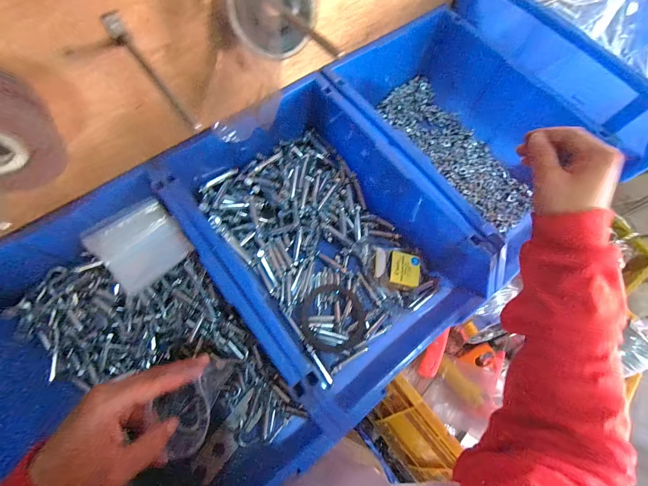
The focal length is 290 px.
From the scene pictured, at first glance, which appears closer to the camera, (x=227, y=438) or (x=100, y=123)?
(x=100, y=123)

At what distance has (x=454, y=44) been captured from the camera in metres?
0.566

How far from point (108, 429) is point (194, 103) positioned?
363 millimetres

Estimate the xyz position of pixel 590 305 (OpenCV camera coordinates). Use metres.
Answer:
(0.261, 0.061, 0.281)

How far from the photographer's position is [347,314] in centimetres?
47.6

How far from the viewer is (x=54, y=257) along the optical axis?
399 mm

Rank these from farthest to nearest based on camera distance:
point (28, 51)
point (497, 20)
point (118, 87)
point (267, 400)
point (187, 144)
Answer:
point (497, 20) > point (267, 400) > point (187, 144) > point (118, 87) > point (28, 51)

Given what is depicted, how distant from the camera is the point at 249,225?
1.654 ft

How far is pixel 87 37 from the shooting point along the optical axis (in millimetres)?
266

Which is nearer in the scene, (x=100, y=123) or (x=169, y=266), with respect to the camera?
(x=100, y=123)

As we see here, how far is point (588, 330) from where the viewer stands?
0.924ft

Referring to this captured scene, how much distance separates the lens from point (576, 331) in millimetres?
288

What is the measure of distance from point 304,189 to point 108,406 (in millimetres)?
388

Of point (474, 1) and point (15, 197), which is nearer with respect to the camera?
point (15, 197)

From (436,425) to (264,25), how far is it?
0.597 m

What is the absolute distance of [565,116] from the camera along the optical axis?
1.631ft

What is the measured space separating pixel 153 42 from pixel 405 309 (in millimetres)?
492

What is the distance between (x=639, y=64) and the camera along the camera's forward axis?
534 millimetres

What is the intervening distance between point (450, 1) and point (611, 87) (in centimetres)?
31.1

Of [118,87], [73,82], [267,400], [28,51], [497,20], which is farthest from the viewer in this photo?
[497,20]

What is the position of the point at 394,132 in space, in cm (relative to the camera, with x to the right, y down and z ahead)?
(10.9, -17.2, 44.4)

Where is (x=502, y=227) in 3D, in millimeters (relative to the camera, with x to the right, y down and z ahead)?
(333, -30, 535)

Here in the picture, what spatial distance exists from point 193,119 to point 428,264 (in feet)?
1.416
